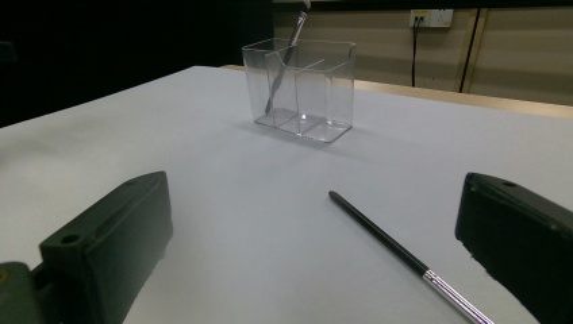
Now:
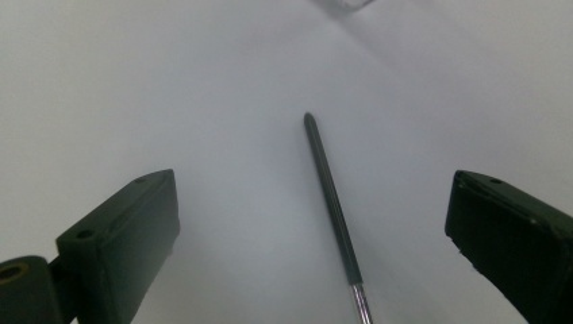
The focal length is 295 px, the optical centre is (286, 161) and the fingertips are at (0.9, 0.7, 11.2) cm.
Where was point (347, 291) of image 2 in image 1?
[420, 280]
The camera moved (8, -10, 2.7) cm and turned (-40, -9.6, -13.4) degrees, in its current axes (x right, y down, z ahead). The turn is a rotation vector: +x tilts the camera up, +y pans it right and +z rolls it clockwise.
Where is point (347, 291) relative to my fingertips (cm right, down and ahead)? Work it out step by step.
Match in image 1: (420, 280)
Lens distortion: small
Corrected for the turn = (420, 280) rotated by (40, 9.6, 13.4) degrees = (467, 103)
Parallax in y = 103 - 291 = -188 px
Pixels from centre = 103 - 161 = -58 px
Depth = (focal length * move down - pixels from centre * move ahead) / parallax = (295 * (-10) - (-58) * 2.7) / (-188) = (-2950 - (-156.6)) / (-188) = -2793.4 / (-188) = 14.9 cm
Right of the camera = (x - centre x) * depth / focal length = (347 - 286) * 14.9 / 295 = 3.1 cm
Down from the camera = (y - centre y) * depth / focal length = (291 - 161) * 14.9 / 295 = 6.6 cm
Offset = (right, down, depth) - fingertips = (3.1, 6.6, 14.9) - (0.9, 0.7, 11.2) = (2.2, 5.9, 3.7) cm
Is that point where the fingertips would close? no
